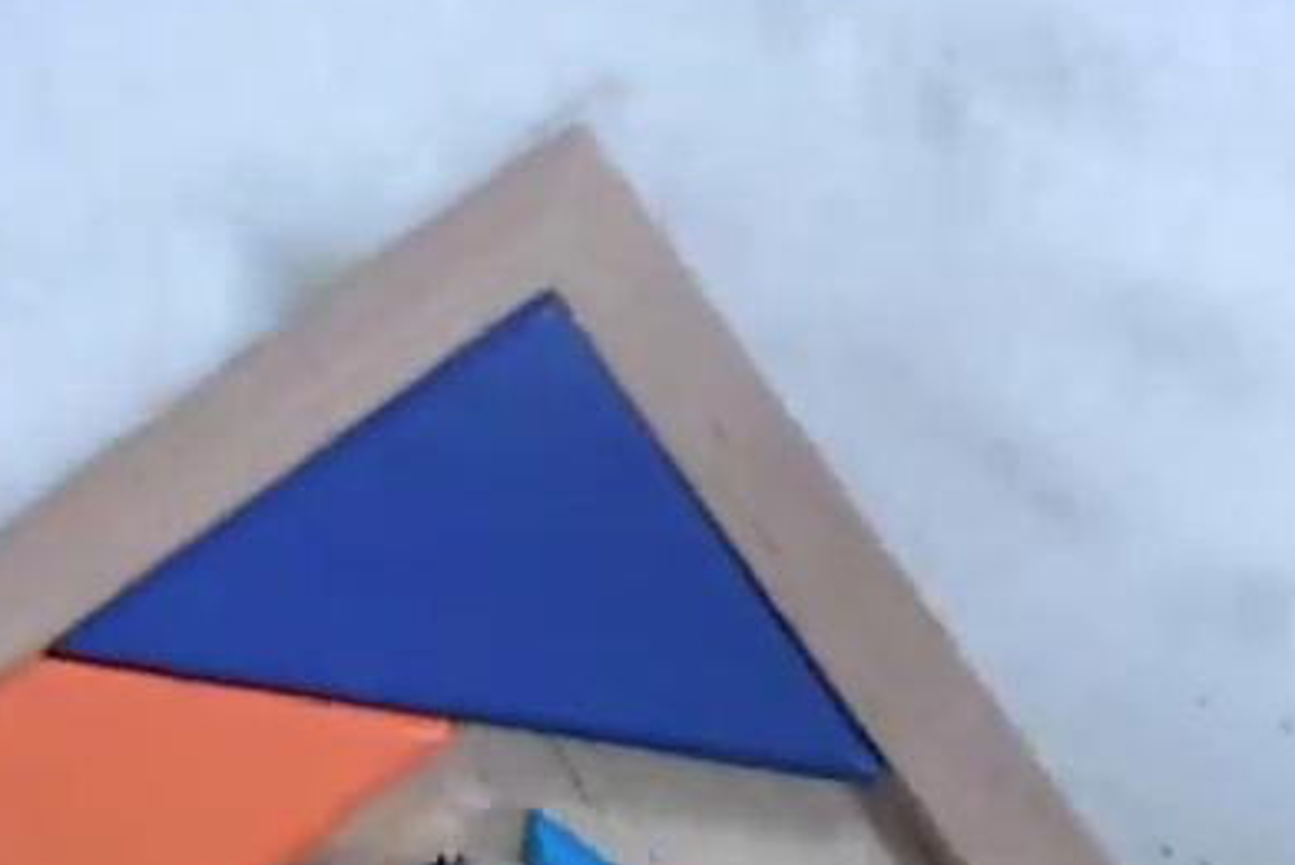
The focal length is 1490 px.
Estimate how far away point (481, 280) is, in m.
0.12
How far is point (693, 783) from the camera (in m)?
0.13
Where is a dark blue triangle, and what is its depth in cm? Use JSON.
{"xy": [501, 558], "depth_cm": 12.3}
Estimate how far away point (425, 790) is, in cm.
13.0
